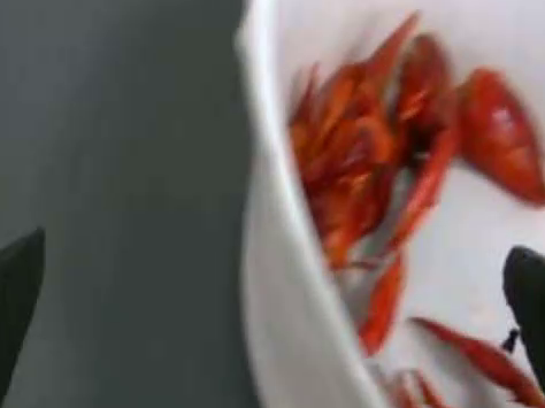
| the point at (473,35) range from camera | 255 millimeters |
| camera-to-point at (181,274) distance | 222 millimeters |
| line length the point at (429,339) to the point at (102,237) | 135 millimeters |
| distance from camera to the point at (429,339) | 227 millimeters |
